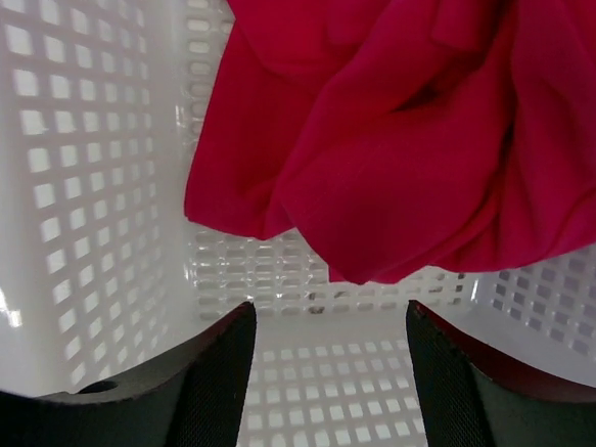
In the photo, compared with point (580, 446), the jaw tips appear higher.
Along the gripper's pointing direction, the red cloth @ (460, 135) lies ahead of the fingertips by 2 inches.
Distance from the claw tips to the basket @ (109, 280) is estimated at 3 inches.
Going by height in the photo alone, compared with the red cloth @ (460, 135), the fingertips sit lower.
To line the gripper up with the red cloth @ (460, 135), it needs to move 2 inches right.
